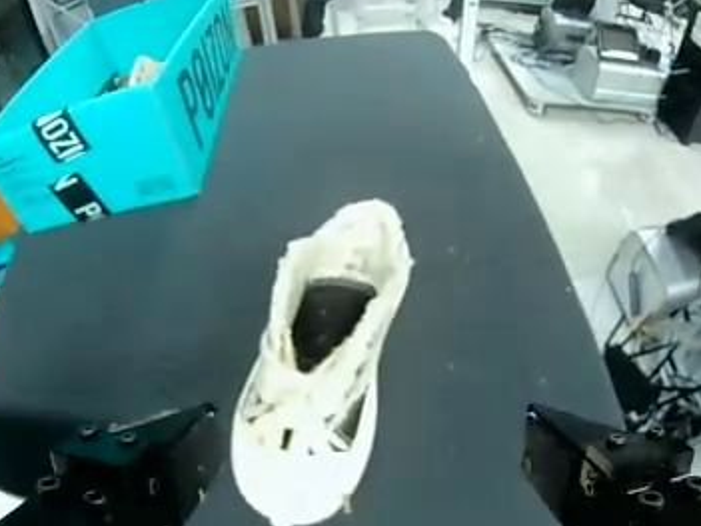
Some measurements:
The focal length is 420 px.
The shoe at (x=318, y=355) appears at a camera distance of 27.4 cm.
The point at (x=504, y=19) appears at a camera distance of 250.9 cm.
The point at (x=556, y=53) appears at a camera distance of 196.9 cm.
